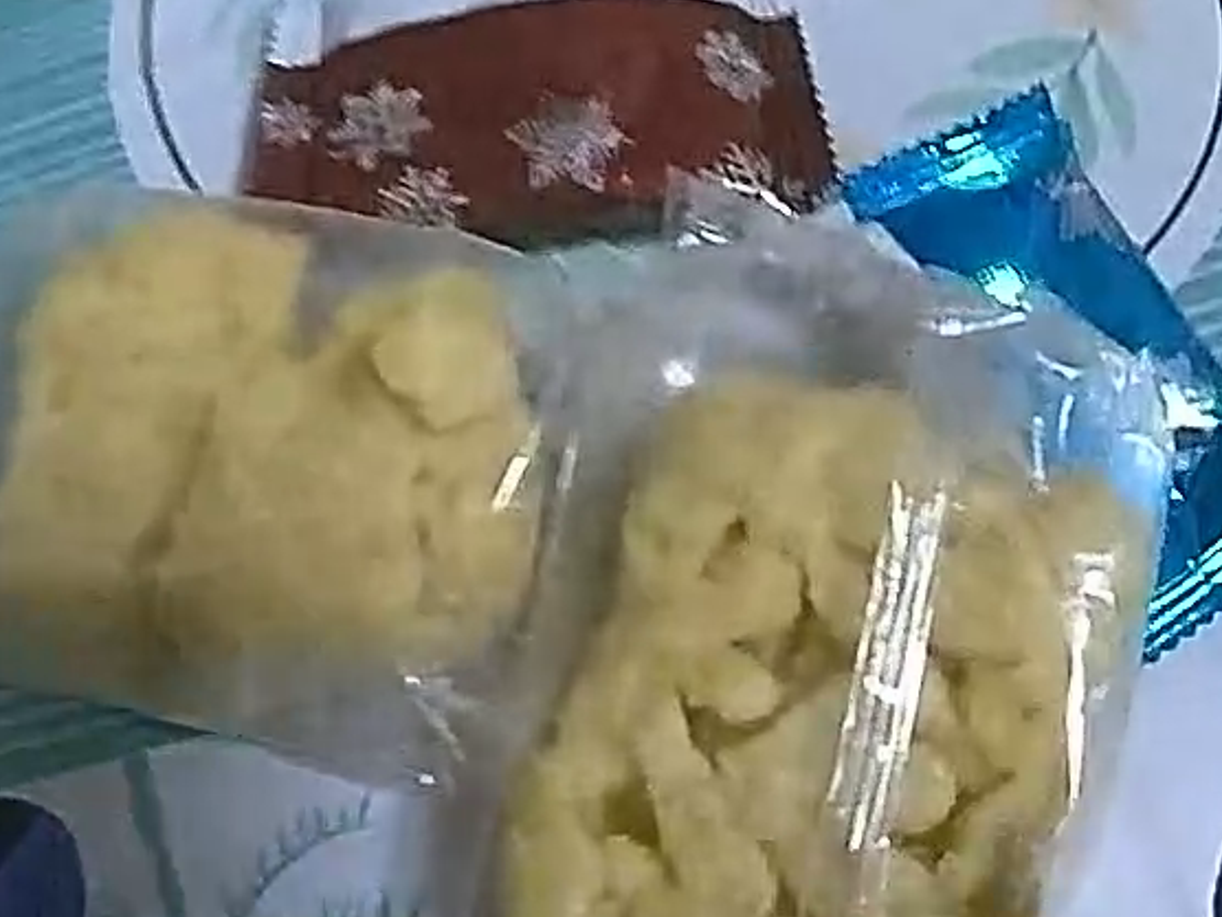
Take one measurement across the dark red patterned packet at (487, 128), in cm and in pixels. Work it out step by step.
Physical size ≈ 8.5 cm
Edge pixels: (241, 163), (814, 82)
Apparent size = √((814 - 241)² + (163 - 82)²) = 579 px
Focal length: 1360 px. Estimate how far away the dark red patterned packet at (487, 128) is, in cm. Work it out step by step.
Depth = focal length × physical size / apparent size = 1360 × 8.5 / 579 = 20.0 cm
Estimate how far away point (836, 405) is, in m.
0.141
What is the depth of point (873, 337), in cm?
14.4
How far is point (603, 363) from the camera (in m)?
0.153
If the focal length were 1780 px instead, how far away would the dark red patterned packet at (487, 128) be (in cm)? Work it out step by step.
Depth = focal length × physical size / apparent size = 1780 × 8.5 / 579 = 26.1 cm
